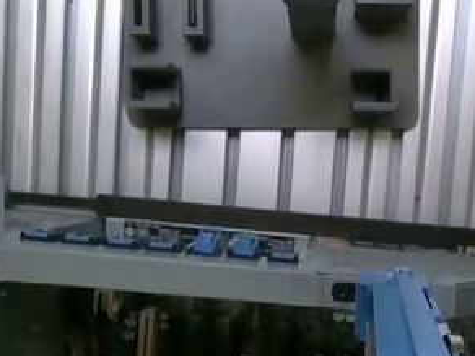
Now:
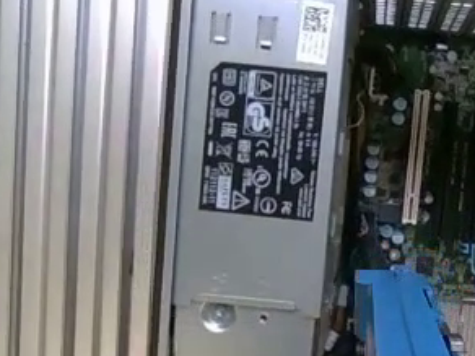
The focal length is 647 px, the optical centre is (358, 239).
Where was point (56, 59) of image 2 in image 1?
out of view
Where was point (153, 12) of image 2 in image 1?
out of view
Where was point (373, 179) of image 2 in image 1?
out of view
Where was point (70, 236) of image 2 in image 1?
out of view
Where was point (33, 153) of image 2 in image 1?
out of view
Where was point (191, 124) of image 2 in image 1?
out of view
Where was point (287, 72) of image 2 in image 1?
out of view
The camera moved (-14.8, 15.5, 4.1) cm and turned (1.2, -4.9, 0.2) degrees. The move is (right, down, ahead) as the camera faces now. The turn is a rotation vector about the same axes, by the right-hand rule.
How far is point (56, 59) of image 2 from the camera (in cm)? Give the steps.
Match in image 1: out of view, so can't triangulate
Depth ≈ 45.7 cm
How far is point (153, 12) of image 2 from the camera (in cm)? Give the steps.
Match in image 1: out of view, so can't triangulate
Depth ≈ 45.1 cm
